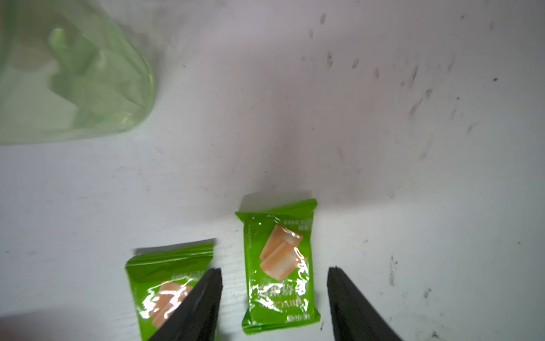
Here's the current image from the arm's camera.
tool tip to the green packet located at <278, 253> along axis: 22 millimetres
